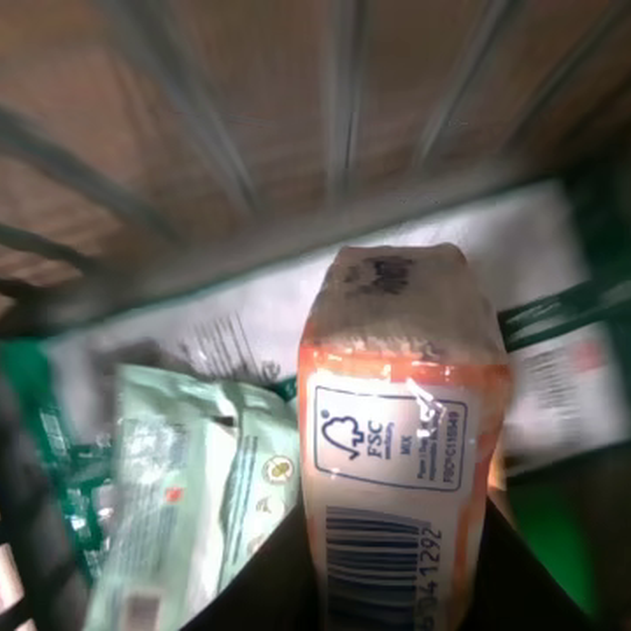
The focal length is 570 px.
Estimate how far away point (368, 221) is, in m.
0.257
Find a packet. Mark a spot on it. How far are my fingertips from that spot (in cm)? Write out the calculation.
Where the fingertips would meet: at (382, 518), depth ≈ 9.5 cm
Packet: at (405, 382), depth ≈ 6.1 cm
Forward = object depth − fingertip depth = 6.1 − 9.5 = -3.4 cm
Right of the fingertips ≈ 0.3 cm
Down from the fingertips ≈ -2.7 cm
Distance = √(forward² + right² + down²) = √((-3.4)² + 0.3² + (-2.7)²) = 4.4 cm
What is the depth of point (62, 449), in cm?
24.6
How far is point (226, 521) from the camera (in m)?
0.236
